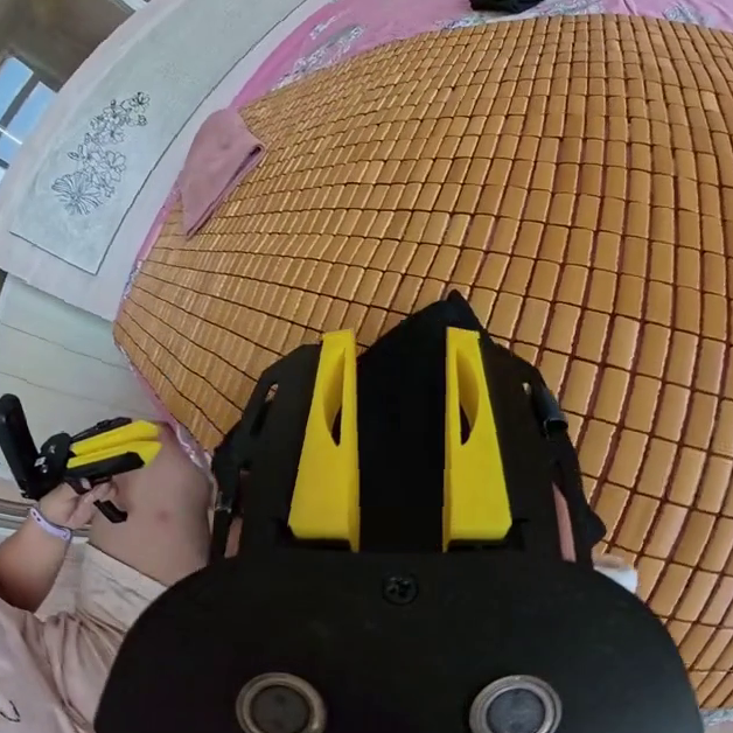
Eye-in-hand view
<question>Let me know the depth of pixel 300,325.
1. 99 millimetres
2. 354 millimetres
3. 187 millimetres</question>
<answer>2</answer>
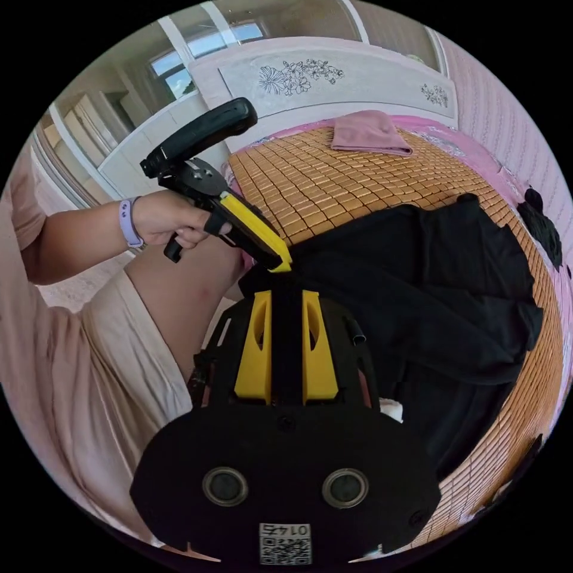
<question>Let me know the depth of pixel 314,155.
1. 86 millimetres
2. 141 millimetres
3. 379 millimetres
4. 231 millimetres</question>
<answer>3</answer>
